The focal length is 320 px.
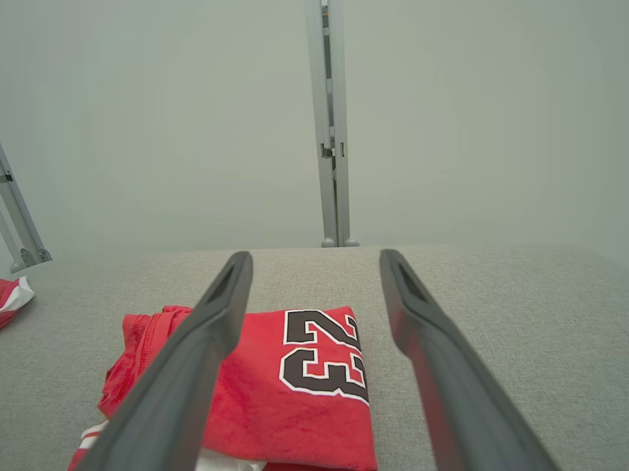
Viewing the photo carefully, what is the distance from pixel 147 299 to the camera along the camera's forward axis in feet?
1.415

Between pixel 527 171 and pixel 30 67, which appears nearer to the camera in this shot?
pixel 527 171

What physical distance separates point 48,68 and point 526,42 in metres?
1.183

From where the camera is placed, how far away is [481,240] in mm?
845

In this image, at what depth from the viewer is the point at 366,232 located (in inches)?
35.35

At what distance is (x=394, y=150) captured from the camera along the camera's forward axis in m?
0.800

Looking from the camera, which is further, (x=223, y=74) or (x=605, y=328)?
(x=223, y=74)

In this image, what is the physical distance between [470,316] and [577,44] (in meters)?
0.679

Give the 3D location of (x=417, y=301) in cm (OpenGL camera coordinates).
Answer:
(2.7, -1.8, -8.6)

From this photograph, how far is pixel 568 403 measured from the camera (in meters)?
0.257

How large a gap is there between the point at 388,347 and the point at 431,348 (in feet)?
0.868

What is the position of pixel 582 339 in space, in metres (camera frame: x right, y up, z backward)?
(0.264, -0.103, -0.319)

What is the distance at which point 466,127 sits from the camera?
2.473 feet

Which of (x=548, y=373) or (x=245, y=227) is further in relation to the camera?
(x=245, y=227)

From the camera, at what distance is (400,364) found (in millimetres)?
302

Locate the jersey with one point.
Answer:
(291,393)

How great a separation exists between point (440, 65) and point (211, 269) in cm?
65.0

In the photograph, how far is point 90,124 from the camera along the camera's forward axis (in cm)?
88.1
